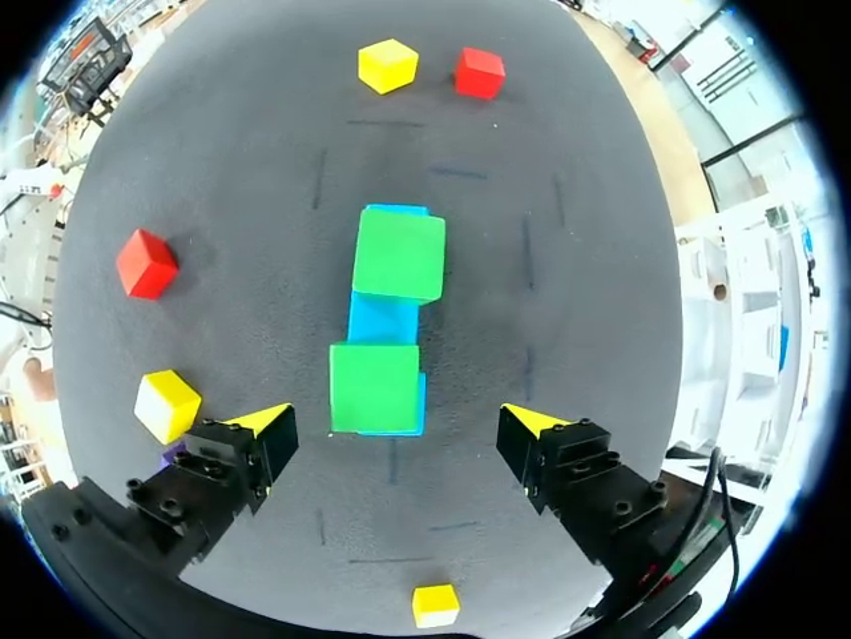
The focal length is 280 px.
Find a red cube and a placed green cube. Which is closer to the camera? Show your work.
Red cube: pixel (480, 73), depth ≈ 14.4 cm
Placed green cube: pixel (400, 252), depth ≈ 9.4 cm
Depths: 9.4 < 14.4
Closer: placed green cube
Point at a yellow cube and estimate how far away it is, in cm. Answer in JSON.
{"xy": [386, 79], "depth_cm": 14.4}
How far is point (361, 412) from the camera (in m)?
0.09
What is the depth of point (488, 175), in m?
0.16
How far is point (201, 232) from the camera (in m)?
0.14
